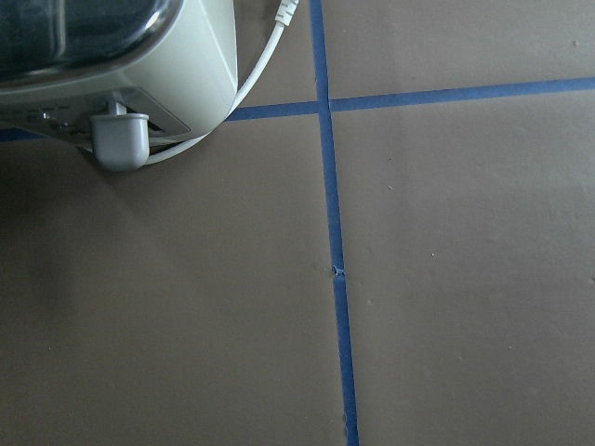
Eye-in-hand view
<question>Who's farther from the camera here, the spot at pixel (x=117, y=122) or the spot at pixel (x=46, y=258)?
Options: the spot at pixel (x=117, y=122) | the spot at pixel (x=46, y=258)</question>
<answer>the spot at pixel (x=46, y=258)</answer>
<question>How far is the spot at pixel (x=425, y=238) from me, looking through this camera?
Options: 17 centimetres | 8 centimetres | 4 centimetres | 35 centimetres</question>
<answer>35 centimetres</answer>
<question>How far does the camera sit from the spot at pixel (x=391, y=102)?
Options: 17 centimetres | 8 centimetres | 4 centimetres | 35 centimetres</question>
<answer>35 centimetres</answer>
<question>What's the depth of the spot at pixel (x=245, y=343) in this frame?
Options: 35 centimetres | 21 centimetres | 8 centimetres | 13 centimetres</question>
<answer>35 centimetres</answer>
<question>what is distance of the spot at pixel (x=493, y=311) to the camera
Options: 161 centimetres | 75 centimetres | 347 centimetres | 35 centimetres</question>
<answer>35 centimetres</answer>
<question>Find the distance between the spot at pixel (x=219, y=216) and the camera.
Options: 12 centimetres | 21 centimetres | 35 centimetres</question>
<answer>35 centimetres</answer>
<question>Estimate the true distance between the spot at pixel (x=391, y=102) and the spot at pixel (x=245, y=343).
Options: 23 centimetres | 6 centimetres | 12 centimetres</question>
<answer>23 centimetres</answer>
